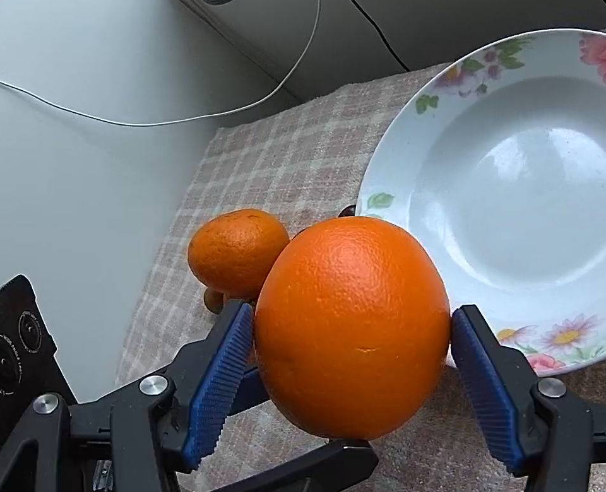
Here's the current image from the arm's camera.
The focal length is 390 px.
The point at (502,166) has a depth from the camera of 7.2 inches.
The point at (100,245) has a depth from the camera of 17.6 inches.
The point at (196,383) has a depth from the camera of 3.2 inches.
The point at (204,253) has a depth from the camera of 10.2 inches.
The point at (333,162) has a depth from the camera of 11.8 inches.
The point at (425,286) has a depth from the camera of 4.3 inches.
The depth of the point at (597,9) is 8.9 inches.
Taking depth into account, the point at (597,9) and the point at (333,162) are 11.4 inches apart.
